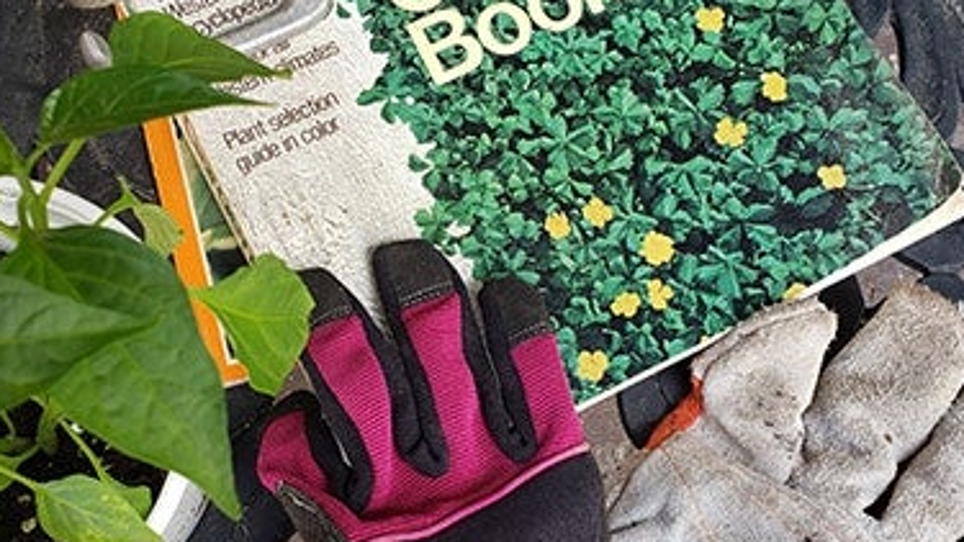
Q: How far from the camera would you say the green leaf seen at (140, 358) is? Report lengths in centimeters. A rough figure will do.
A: 62
